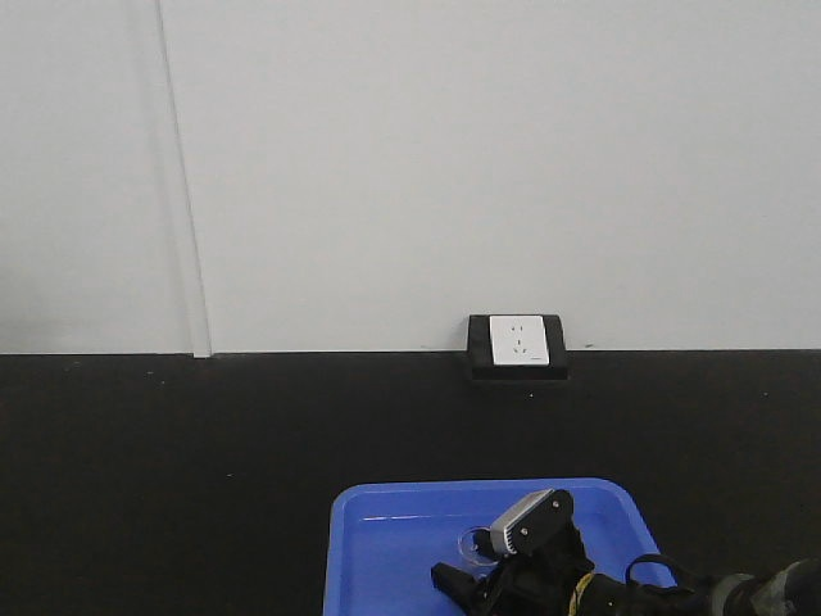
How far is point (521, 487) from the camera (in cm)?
72.3
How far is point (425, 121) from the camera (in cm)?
89.5
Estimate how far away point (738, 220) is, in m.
0.97
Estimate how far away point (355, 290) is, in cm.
100.8
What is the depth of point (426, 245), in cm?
97.6
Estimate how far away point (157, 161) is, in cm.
92.2
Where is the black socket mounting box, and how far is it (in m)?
(502, 348), 0.970 m
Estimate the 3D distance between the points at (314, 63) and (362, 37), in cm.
7.3
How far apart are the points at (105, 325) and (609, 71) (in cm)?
87.1
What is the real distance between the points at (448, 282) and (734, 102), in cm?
48.5
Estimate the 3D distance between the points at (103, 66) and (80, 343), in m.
0.45
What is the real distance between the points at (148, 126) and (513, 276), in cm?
58.4
